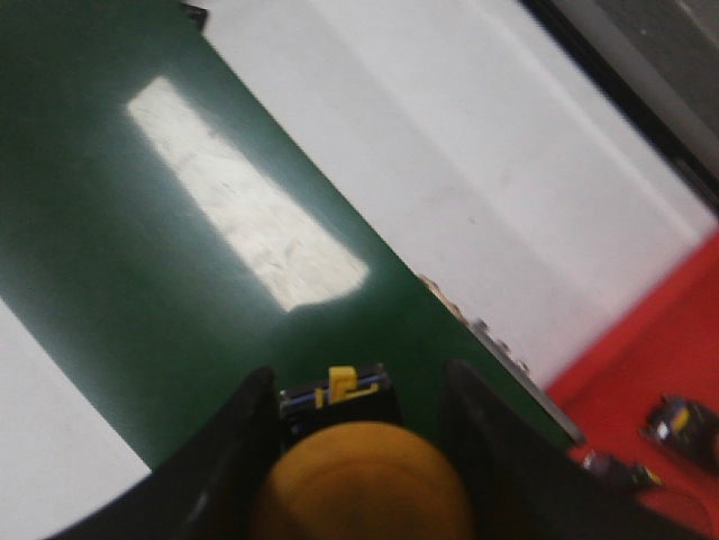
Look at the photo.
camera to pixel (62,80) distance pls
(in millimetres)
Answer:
Somewhere near 264 millimetres.
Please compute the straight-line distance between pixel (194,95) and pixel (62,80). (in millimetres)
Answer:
Estimated: 62 millimetres.
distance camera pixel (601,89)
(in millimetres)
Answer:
I'd say 343 millimetres.
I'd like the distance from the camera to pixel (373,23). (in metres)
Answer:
Its depth is about 0.341 metres.
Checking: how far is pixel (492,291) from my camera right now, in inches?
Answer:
Close to 13.0 inches.
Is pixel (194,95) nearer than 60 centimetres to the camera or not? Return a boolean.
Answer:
true
